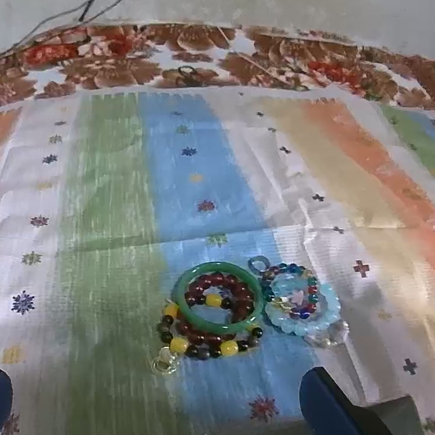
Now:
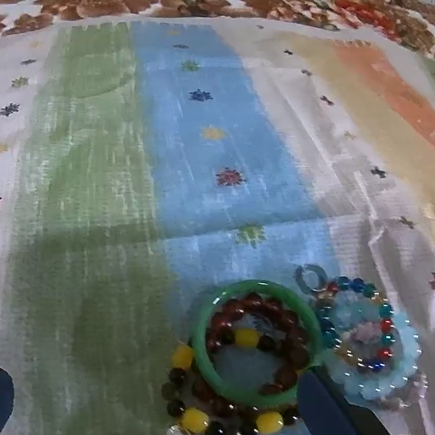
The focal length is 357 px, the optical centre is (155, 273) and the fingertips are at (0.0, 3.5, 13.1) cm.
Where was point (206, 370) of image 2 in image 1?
[185, 313]
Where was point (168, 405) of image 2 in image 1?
[161, 335]
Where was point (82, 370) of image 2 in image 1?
[106, 317]
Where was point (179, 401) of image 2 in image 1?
[168, 332]
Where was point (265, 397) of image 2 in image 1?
[224, 328]
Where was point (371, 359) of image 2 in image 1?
[300, 310]
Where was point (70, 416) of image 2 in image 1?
[97, 343]
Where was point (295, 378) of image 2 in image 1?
[243, 319]
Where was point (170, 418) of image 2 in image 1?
[162, 343]
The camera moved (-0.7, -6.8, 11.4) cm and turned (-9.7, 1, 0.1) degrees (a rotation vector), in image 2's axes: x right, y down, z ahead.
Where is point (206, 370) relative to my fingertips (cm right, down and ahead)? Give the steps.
Match in image 1: (185, 313)
Lens distortion: small
With the camera's turn undone = (185, 313) rotated by (9.7, -1, -0.1) degrees = (179, 252)
Shift in y = 252 - 370 = -118 px
Pixels from centre = 252 - 273 = -21 px
Depth = (focal length * move down - pixels from centre * move ahead) / shift = (357 * (-6.8) - (-21) * 11.4) / (-118) = (-2427.6 - (-239.4)) / (-118) = -2188.2 / (-118) = 18.5 cm
Right of the camera: about 2.7 cm
Down from the camera: about 5.2 cm
Offset = (right, down, depth) - fingertips = (2.7, 5.2, 18.5) - (0.0, 3.5, 13.1) = (2.7, 1.7, 5.4) cm
Would closing now pinch that exact spot? no
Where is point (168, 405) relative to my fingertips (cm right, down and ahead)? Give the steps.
Match in image 1: (161, 335)
Lens distortion: small
With the camera's turn undone = (161, 335) rotated by (9.7, -1, -0.1) degrees = (155, 274)
Shift in y = 274 - 405 = -131 px
Pixels from centre = 274 - 273 = 1 px
Depth = (focal length * move down - pixels from centre * move ahead) / shift = (357 * (-6.8) - 1 * 11.4) / (-131) = (-2427.6 - 11.4) / (-131) = -2439 / (-131) = 18.6 cm
Right of the camera: about 0.7 cm
Down from the camera: about 7.2 cm
Offset = (right, down, depth) - fingertips = (0.7, 7.2, 18.6) - (0.0, 3.5, 13.1) = (0.7, 3.7, 5.5) cm
Would closing now pinch that exact spot? no
